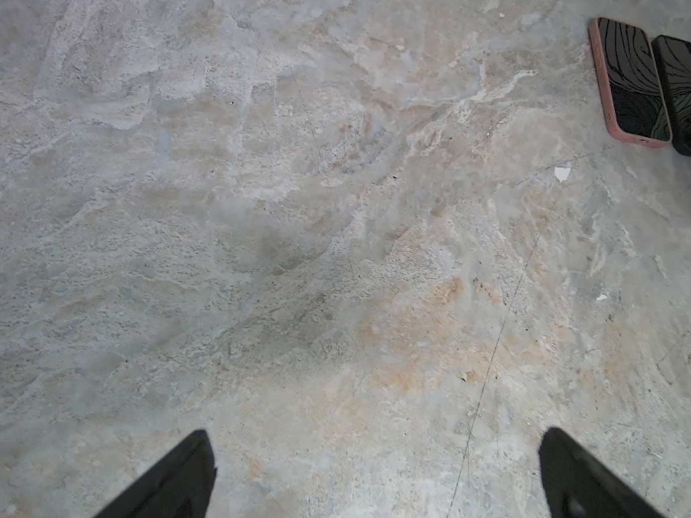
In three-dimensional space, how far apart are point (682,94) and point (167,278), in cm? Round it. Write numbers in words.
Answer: fifty-four centimetres
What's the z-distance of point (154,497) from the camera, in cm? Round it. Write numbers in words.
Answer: eight centimetres
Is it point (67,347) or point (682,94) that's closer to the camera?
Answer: point (67,347)
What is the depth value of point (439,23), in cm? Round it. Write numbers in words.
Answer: thirty-three centimetres
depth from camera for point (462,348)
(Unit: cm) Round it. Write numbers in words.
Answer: twenty-four centimetres
